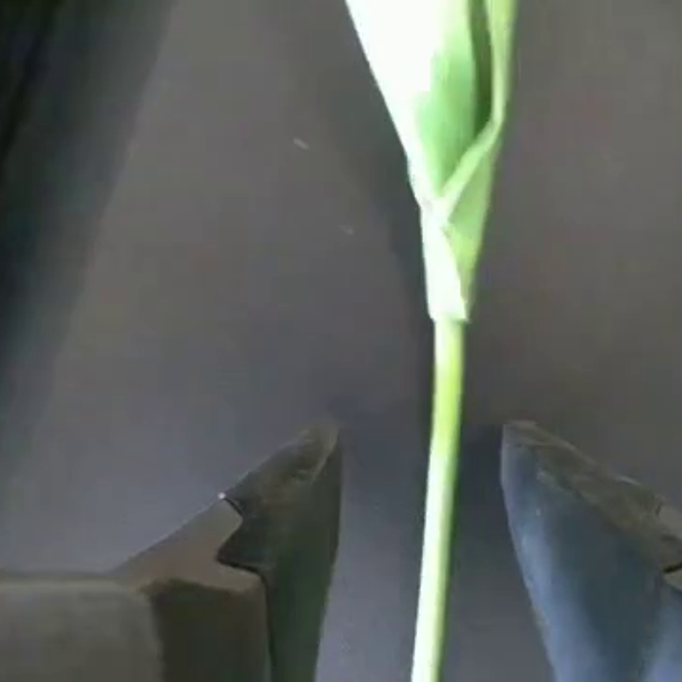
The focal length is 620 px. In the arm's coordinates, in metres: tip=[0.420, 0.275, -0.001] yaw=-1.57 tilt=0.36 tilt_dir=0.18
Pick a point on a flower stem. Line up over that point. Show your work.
Flower stem: at (436, 476)
Spot straight below the gripper: (430, 453)
Error right in the picture ≈ 0.001 m
Error up in the picture ≈ -0.004 m
Picture right, in the arm's axes = (cos(yaw), sin(yaw)) = (cos(-1.57), sin(-1.57)) = (0.001, -1.000)
Picture up, in the arm's axes = (-sin(yaw), cos(yaw)) = (1.000, 0.001)
Move = error right · picture right + error up · picture up = 0.001 · (0.001, -1.000) + (-0.004) · (1.000, 0.001) = (-0.004, -0.001) m
Goal = tip + move = (0.420, 0.275) + (-0.004, -0.001) = (0.416, 0.274) m
Length of the move = √((-0.004)² + (-0.001)²) = 0.004 m
Lined up already (within 0.02 m)? 0.004 < 0.02, so yes
